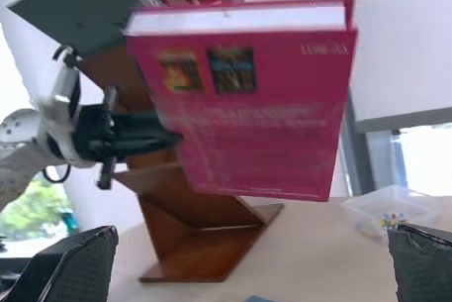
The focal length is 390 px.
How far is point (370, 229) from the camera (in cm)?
58.6
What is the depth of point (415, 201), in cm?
63.1
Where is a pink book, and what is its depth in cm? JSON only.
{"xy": [248, 78], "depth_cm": 31.9}
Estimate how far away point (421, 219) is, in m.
0.570
